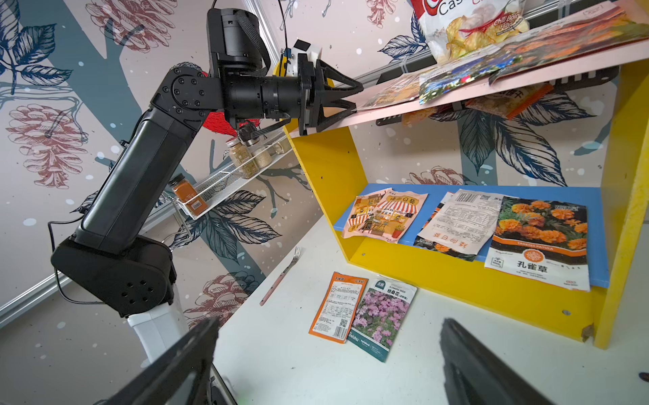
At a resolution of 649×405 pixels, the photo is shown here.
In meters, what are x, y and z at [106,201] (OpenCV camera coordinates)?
(-0.258, 0.002, 0.268)

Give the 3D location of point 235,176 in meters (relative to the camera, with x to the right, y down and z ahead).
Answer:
(-0.278, -0.068, 0.702)

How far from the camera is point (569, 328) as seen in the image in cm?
37.4

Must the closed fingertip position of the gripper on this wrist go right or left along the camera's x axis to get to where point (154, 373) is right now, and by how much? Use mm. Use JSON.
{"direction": "left", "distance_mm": 51}

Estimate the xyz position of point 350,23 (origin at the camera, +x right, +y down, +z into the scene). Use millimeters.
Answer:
(68, -465, 639)

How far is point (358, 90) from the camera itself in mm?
358

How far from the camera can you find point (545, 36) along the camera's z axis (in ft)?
0.895

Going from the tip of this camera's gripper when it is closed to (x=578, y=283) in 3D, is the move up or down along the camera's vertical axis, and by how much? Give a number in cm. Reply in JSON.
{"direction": "down", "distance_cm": 5.2}

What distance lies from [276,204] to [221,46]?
638mm

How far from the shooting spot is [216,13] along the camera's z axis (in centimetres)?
28.9

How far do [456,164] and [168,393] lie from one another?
77.8 centimetres

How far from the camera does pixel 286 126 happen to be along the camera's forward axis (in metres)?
0.510

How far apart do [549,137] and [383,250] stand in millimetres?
467

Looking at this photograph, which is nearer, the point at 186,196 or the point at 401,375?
the point at 401,375

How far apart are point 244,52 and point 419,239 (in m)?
0.428

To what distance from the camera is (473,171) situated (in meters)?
0.670

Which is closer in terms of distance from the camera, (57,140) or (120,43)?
(57,140)

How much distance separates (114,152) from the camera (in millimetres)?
574

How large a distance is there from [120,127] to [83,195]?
0.576 feet

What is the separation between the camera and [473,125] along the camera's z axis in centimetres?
61.0

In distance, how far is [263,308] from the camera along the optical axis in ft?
2.296

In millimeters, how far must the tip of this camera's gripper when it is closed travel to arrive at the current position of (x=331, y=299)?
560

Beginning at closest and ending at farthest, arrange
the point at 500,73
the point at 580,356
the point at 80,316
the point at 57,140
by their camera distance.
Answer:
the point at 500,73 < the point at 580,356 < the point at 57,140 < the point at 80,316

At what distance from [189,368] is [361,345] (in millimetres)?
495

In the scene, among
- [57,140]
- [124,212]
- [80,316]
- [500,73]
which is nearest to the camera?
[500,73]

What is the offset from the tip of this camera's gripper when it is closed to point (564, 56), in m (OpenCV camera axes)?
(0.215, -0.172, 0.110)

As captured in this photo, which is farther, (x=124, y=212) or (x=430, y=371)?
(x=430, y=371)
